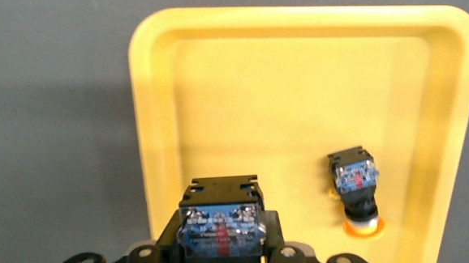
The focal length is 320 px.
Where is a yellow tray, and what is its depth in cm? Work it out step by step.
Location: (246, 90)
Endpoints: (132, 86), (458, 159)
Size in pixels = √((458 - 132)² + (159 - 86)²) = 334 px
True size ≈ 27.2 cm
Distance from the camera = focal length · true size / size in pixels = 320 · 27.2 / 334 = 26.1 cm
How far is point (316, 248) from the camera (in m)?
0.322
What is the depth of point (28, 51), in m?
0.260
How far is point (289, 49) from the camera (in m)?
0.258
